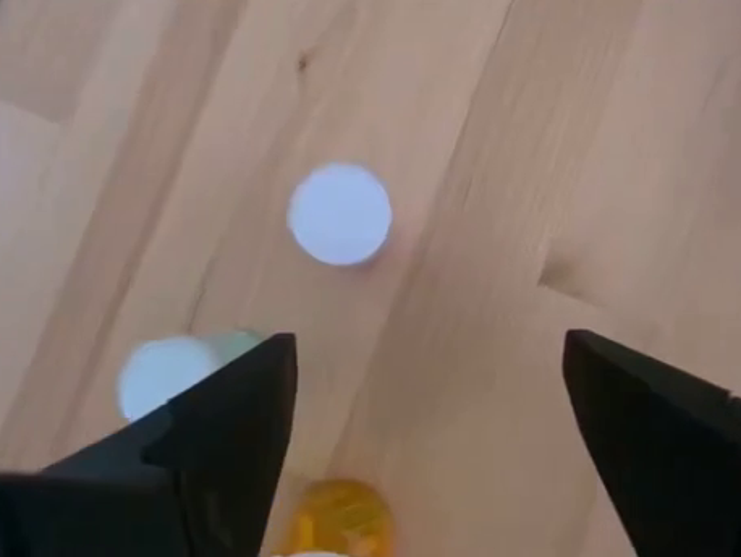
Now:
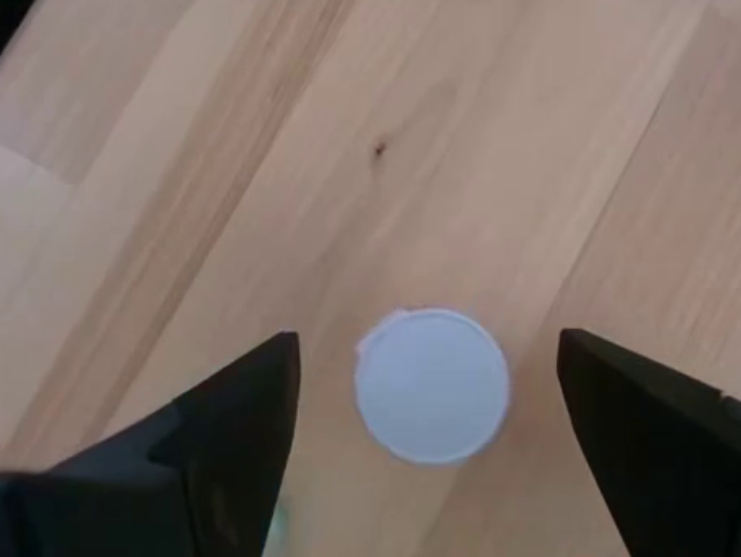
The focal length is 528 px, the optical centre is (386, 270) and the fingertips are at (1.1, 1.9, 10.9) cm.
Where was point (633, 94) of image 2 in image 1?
[487, 6]
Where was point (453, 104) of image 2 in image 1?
[355, 22]
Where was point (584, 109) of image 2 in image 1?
[453, 20]
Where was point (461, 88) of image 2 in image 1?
[360, 3]
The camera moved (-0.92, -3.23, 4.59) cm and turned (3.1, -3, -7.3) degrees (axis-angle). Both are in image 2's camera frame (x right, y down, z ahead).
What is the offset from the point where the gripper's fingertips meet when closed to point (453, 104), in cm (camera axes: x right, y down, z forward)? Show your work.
Match in image 1: (355, 22)
Lens distortion: small
Without the rotation = (355, 22) rotated by (-3.1, 3, 7.3) degrees = (412, 56)
Shift in y = 56 - 104 = -48 px
Pixels from centre = 56 - 270 = -214 px
Depth = (focal length * move down - pixels from centre * move ahead) / shift = (528 * (-3.23) - (-214) * 4.59) / (-48) = (-1705.44 - (-982.26)) / (-48) = -723.18 / (-48) = 15.1 cm
Right of the camera = (x - centre x) * depth / focal length = (453 - 386) * 15.1 / 528 = 1.9 cm
Down from the camera = (y - centre y) * depth / focal length = (104 - 270) * 15.1 / 528 = -4.7 cm
From the fingertips = (right, down, depth) - fingertips = (1.9, -4.7, 15.1) - (1.1, 1.9, 10.9) = (0.8, -6.6, 4.2) cm
Is that point where the fingertips would close? no
